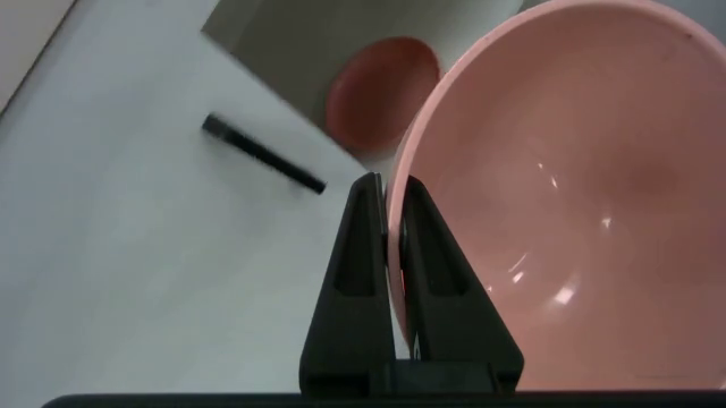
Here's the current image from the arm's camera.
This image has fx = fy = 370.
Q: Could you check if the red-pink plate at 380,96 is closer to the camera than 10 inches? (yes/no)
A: no
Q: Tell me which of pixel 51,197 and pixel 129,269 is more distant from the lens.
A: pixel 129,269
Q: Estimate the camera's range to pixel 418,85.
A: about 20.1 inches
